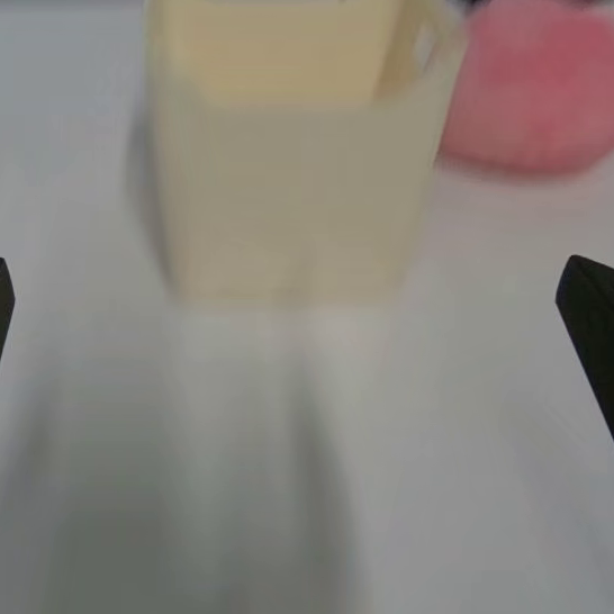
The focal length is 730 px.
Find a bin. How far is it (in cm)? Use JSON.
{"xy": [301, 82], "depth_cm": 34.8}
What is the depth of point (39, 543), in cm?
26.5
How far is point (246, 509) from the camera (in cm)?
27.4
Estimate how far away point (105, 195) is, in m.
0.413
